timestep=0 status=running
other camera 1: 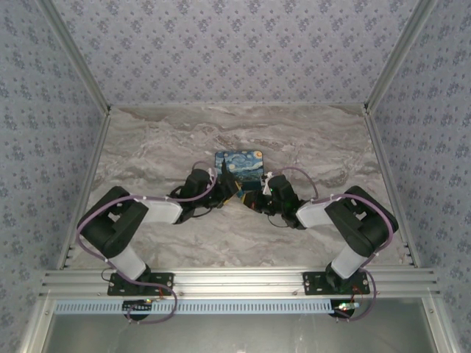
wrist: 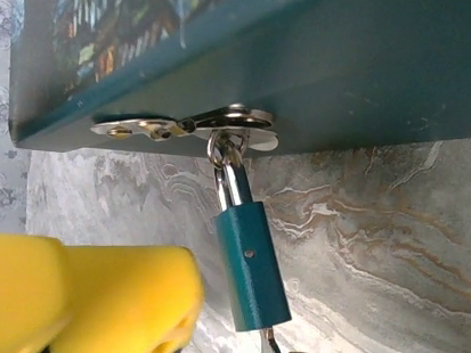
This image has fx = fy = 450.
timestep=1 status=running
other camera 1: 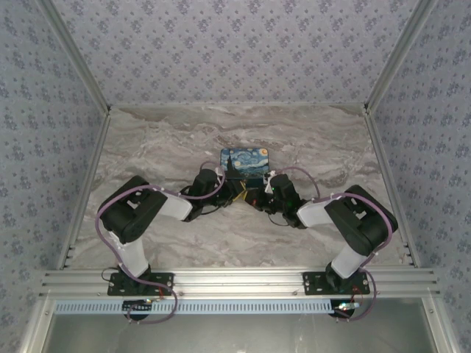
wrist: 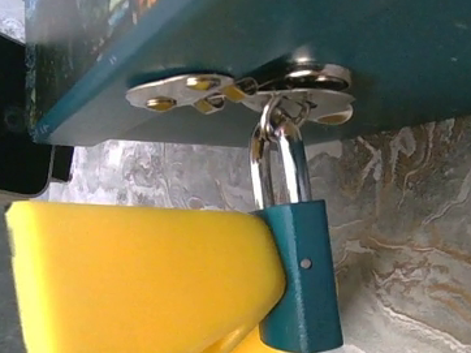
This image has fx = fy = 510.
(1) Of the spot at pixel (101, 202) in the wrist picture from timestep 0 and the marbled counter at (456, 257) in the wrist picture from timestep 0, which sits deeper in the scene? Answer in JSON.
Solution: {"value": "spot at pixel (101, 202) in the wrist picture from timestep 0"}
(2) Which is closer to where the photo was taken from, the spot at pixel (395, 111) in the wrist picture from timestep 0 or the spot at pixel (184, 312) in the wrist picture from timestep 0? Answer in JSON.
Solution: {"value": "spot at pixel (395, 111) in the wrist picture from timestep 0"}
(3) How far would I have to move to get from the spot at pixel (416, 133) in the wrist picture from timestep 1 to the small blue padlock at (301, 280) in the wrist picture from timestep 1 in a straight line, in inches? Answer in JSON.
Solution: {"value_in": 2.1}
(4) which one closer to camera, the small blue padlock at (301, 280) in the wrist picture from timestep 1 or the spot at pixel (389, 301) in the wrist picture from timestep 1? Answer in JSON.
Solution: {"value": "small blue padlock at (301, 280) in the wrist picture from timestep 1"}
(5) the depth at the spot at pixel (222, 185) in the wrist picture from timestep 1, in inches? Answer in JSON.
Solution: {"value_in": 8.3}
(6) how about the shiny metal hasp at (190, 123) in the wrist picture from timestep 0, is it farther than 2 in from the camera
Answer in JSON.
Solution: {"value": true}
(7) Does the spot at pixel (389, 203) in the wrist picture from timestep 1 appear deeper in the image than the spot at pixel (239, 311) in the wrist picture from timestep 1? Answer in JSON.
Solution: {"value": true}
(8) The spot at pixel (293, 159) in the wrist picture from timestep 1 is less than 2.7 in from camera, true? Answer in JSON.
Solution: {"value": false}
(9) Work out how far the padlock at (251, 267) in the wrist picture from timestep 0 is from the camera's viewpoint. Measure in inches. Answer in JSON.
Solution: {"value_in": 3.3}
